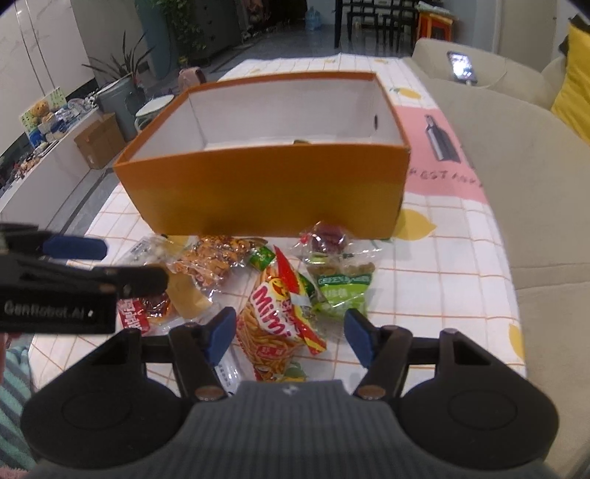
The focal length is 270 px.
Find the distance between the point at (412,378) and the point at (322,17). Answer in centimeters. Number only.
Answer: 509.2
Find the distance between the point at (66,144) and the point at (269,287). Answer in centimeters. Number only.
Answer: 171.3
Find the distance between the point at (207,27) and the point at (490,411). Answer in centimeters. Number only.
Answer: 339.5
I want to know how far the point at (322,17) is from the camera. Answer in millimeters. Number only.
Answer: 3363
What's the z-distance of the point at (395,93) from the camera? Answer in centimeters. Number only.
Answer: 52.9
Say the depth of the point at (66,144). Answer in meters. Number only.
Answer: 1.120
